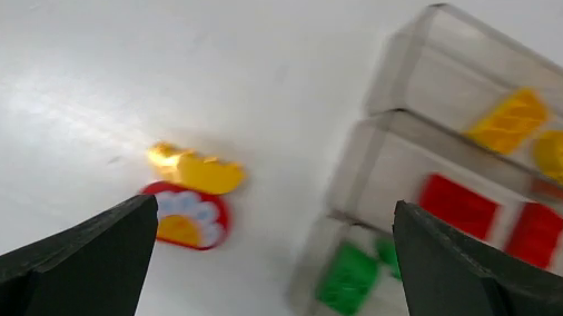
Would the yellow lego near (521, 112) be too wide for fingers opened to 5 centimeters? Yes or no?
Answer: No
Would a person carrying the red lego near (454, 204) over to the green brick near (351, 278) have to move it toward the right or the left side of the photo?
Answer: Left
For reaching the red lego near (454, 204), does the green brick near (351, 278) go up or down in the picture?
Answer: Up
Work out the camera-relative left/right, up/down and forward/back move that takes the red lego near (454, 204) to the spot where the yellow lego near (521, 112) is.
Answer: 7 centimeters right, then 7 centimeters up, then 3 centimeters forward
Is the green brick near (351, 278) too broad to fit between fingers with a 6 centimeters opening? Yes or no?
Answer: No
